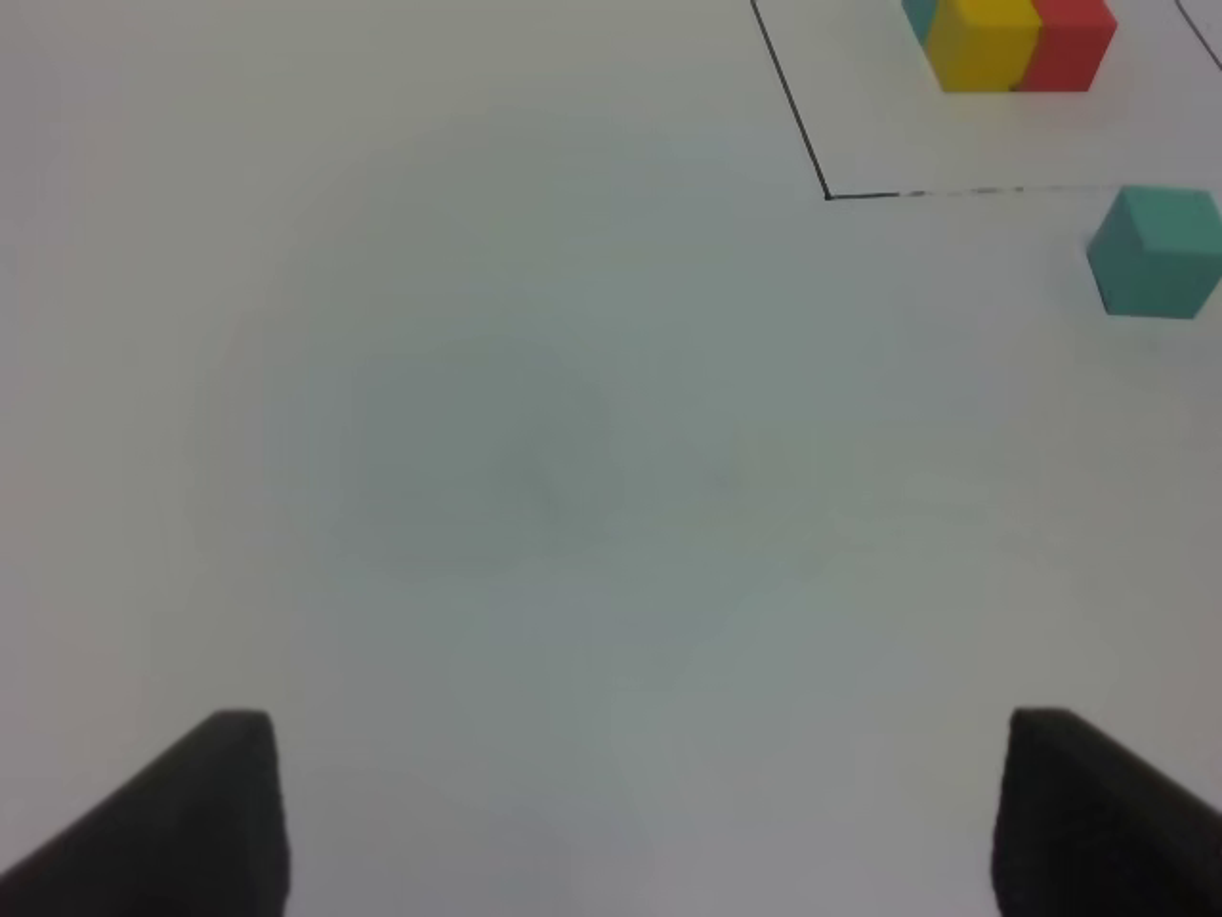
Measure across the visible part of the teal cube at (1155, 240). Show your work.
Physical size ~ 5.2 cm
Edge pixels: (1155, 188), (1155, 316)
Size in the image = 316 - 188 = 128 px
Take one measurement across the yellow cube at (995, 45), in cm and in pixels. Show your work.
Physical size ~ 5.3 cm
Edge pixels: (927, 45), (1035, 45)
Size in the image = 1035 - 927 = 108 px
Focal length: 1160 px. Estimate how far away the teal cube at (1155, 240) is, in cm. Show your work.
Depth = focal length * physical size / size in the image = 1160 * 5.2 / 128 = 47.1 cm
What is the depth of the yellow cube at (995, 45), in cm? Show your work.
Depth = focal length * physical size / size in the image = 1160 * 5.3 / 108 = 56.9 cm
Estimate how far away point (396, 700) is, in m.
0.36
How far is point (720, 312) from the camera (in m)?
0.48
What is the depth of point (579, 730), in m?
0.36
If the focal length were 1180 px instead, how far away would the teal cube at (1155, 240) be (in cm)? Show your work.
Depth = focal length * physical size / size in the image = 1180 * 5.2 / 128 = 47.9 cm
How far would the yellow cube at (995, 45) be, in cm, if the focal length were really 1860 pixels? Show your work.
Depth = focal length * physical size / size in the image = 1860 * 5.3 / 108 = 91.3 cm
